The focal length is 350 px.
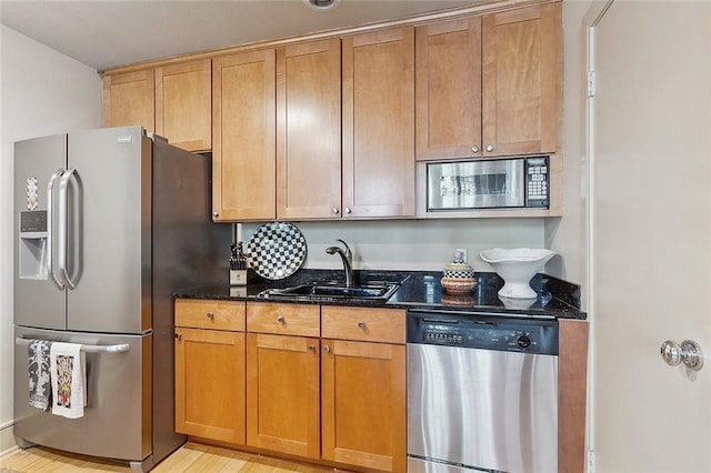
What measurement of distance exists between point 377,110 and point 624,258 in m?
1.34

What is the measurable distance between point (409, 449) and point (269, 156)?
173cm

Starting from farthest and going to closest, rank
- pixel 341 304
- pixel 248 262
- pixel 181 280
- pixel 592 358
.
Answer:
pixel 248 262
pixel 181 280
pixel 341 304
pixel 592 358

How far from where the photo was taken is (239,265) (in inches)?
94.4

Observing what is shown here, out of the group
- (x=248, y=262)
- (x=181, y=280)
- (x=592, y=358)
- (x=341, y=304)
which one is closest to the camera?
(x=592, y=358)

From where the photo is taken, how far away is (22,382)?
1.97 meters

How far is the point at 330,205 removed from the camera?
2041mm

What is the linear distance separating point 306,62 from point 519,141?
1.27m

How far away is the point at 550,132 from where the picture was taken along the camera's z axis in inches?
67.5

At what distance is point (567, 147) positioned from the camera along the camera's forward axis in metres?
1.66

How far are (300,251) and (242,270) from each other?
407mm

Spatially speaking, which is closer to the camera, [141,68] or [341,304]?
[341,304]

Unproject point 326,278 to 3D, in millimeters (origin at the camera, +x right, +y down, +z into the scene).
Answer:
(-202, 286, 2434)

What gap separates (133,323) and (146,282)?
0.69 feet

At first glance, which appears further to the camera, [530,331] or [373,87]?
[373,87]

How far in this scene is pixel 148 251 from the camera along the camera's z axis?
181 cm

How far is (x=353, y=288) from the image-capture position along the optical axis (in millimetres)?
2211

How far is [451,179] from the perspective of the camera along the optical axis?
1.88 metres

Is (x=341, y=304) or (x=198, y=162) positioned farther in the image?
(x=198, y=162)

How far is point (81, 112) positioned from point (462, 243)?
2.66 metres

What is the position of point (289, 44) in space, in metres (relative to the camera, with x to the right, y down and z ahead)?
(-0.39, -1.14, 2.10)

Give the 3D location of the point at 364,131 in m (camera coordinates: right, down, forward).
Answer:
(0.05, -0.59, 1.98)

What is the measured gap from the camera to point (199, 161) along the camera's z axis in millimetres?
2215
